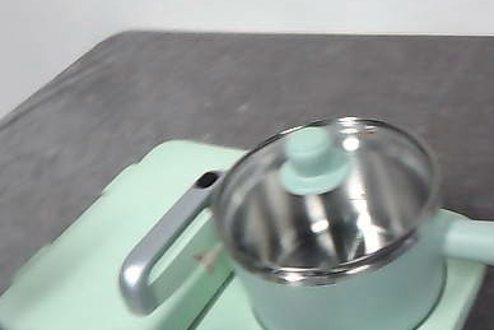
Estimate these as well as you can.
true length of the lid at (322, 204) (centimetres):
15
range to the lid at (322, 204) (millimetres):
413
